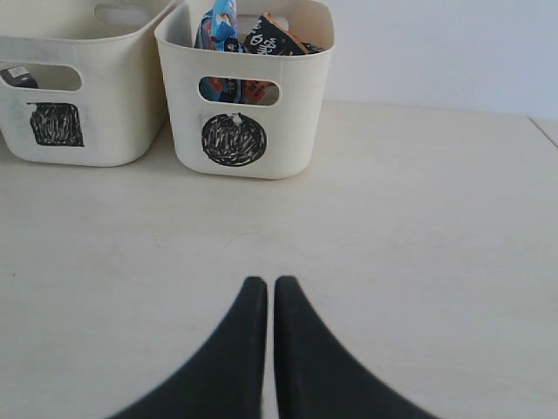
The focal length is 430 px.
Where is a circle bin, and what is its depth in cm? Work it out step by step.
Pixel: (282, 128)
Edge pixels: (166, 89), (323, 89)
Size in the image = 323 − 166 = 157 px
Physical size ≈ 15.6 cm
Depth = focal length × physical size ÷ size in the image = 430 × 15.6 ÷ 157 = 42.7 cm
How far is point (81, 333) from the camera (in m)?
0.31
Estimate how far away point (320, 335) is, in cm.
8.5
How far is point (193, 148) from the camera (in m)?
0.46
